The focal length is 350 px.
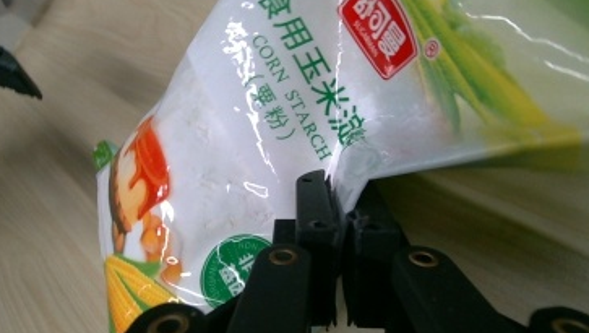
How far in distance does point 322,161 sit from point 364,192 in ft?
0.05

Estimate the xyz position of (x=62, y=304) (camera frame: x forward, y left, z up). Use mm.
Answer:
(190, 127, -76)

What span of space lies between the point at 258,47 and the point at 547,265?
10.7 centimetres

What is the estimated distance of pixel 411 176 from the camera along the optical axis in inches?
4.67

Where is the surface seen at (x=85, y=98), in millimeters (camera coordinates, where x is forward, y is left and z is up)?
(250, 149, 48)

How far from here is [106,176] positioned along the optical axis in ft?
0.40

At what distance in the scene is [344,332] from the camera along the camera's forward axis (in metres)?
0.12

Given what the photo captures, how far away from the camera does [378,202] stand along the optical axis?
8.5cm

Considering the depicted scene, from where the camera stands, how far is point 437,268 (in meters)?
0.06

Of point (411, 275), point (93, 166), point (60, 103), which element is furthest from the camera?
point (60, 103)

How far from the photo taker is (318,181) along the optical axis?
0.301 ft

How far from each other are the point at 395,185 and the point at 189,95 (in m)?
0.07

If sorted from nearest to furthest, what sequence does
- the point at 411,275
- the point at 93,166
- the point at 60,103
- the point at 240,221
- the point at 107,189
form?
the point at 411,275 < the point at 240,221 < the point at 107,189 < the point at 93,166 < the point at 60,103

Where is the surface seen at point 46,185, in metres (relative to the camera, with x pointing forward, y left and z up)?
(0.235, 0.167, -0.013)

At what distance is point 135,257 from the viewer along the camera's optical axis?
0.305 ft

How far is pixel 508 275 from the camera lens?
0.352 feet

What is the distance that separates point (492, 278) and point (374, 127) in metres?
0.06

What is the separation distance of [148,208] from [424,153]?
0.08 meters

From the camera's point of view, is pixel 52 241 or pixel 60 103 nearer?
pixel 52 241

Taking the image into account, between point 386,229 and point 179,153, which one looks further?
point 179,153

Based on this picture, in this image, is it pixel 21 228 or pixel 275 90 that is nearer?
pixel 275 90

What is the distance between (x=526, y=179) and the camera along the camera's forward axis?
0.372 ft

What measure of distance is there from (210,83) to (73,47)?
9.65 inches
